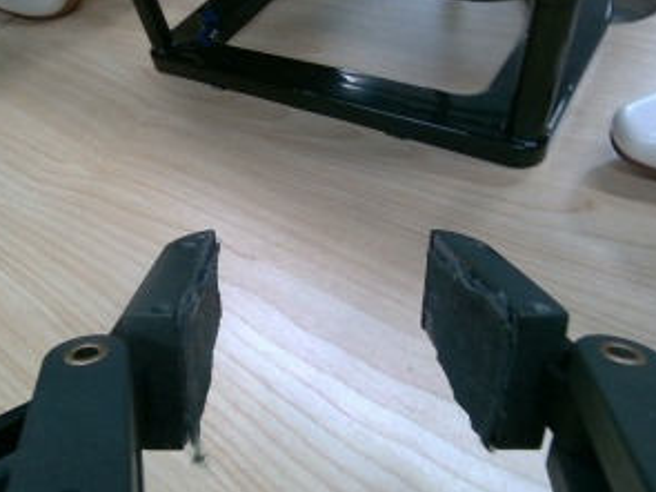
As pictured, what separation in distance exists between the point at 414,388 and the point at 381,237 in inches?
2.82

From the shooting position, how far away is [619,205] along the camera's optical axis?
0.722 ft

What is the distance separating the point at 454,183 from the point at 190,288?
186 millimetres

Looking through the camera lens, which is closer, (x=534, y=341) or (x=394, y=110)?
(x=534, y=341)

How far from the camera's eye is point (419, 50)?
12.09 inches

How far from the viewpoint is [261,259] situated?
22.9 cm

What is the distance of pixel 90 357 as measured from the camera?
0.215 feet

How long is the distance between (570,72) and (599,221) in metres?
0.087

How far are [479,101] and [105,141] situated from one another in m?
0.226

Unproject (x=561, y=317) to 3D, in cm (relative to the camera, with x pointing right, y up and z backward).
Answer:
(3.4, -1.0, -7.4)

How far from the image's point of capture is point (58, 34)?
15.82 inches

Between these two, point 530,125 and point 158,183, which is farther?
point 158,183

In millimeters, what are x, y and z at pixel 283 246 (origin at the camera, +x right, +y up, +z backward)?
(-22, 0, -231)

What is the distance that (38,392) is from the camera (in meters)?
0.057

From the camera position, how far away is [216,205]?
0.832 feet

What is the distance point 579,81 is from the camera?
10.04 inches

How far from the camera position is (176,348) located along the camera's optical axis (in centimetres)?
6.9

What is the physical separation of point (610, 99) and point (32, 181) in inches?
13.15

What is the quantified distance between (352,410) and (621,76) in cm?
22.6

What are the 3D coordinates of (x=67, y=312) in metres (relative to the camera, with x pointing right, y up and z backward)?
(-0.127, -0.033, -0.226)

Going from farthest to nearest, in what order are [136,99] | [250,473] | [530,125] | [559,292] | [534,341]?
[136,99], [530,125], [559,292], [250,473], [534,341]

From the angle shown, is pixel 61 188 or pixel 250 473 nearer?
pixel 250 473

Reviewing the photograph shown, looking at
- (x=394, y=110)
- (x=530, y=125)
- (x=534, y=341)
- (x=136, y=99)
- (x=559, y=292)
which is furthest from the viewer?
(x=136, y=99)
